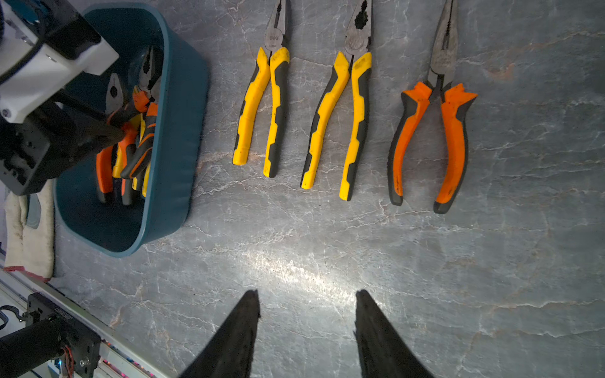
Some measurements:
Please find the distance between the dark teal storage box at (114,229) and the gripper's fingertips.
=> 12.0 inches
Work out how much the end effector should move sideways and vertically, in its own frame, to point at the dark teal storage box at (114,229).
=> 9.7 inches left, then 3.3 inches down
